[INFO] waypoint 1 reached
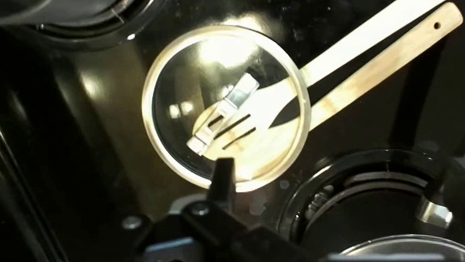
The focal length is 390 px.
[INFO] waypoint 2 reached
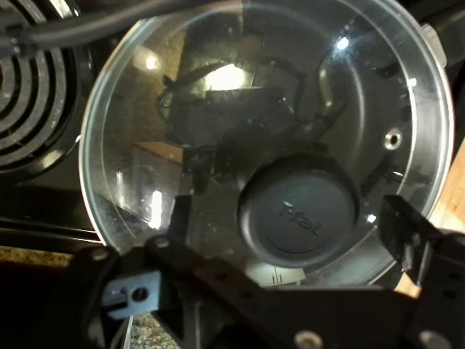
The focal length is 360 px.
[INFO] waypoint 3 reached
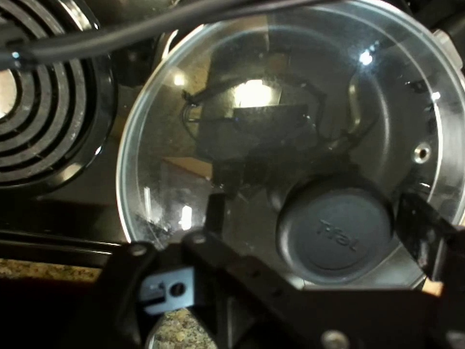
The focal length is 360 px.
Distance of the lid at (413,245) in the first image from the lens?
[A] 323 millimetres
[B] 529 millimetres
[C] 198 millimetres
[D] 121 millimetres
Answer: [A] 323 millimetres
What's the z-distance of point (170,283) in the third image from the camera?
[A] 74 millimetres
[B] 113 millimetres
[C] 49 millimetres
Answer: [B] 113 millimetres
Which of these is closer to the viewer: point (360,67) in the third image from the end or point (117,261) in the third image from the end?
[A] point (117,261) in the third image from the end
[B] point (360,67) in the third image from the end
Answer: [A] point (117,261) in the third image from the end
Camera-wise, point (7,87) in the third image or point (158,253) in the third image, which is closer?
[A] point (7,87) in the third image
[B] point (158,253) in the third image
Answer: [B] point (158,253) in the third image
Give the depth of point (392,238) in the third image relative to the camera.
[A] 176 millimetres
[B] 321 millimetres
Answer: [A] 176 millimetres
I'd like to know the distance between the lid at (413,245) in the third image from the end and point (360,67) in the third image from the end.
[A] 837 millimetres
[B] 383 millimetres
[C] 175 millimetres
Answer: [C] 175 millimetres
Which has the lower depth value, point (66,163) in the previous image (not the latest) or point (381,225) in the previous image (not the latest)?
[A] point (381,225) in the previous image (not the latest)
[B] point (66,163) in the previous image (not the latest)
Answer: [A] point (381,225) in the previous image (not the latest)
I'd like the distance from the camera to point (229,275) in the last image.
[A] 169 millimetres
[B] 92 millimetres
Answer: [B] 92 millimetres
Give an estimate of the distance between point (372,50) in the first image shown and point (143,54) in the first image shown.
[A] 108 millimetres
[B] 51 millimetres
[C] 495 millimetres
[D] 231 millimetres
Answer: [D] 231 millimetres
